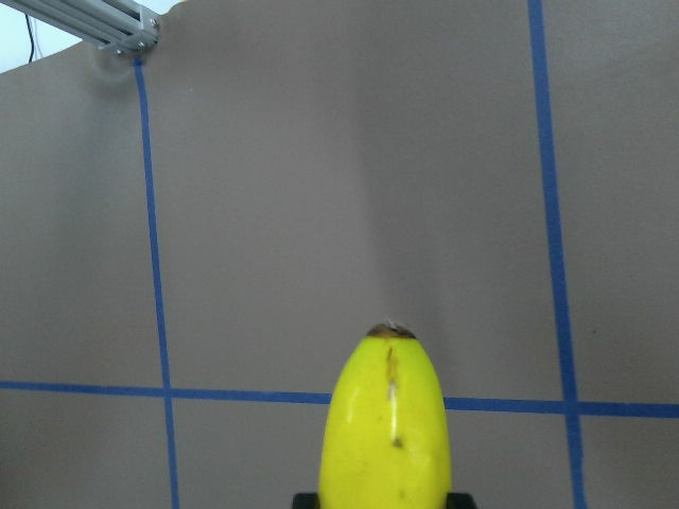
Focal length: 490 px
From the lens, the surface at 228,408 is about 0.49 m away.
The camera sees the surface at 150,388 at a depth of 0.55 m.
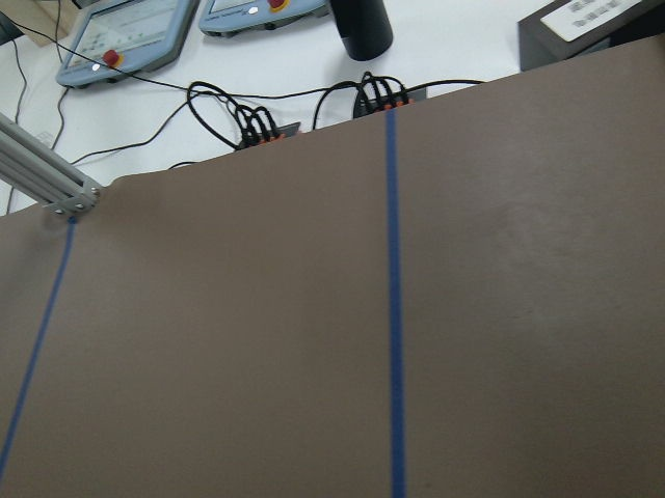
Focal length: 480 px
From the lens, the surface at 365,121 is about 0.49 m away.
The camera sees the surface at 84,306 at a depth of 0.51 m.
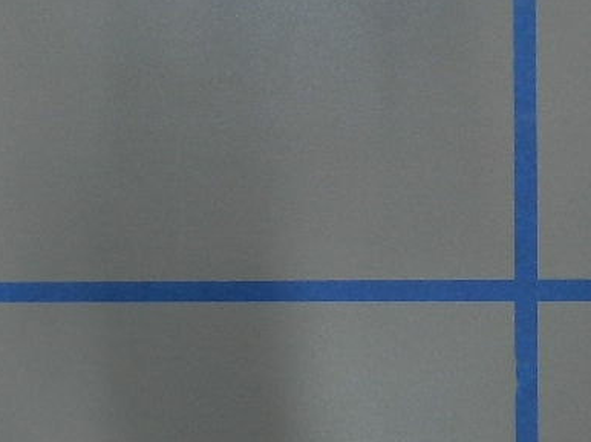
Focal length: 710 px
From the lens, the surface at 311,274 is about 0.33 m away.
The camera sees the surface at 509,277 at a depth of 0.33 m.
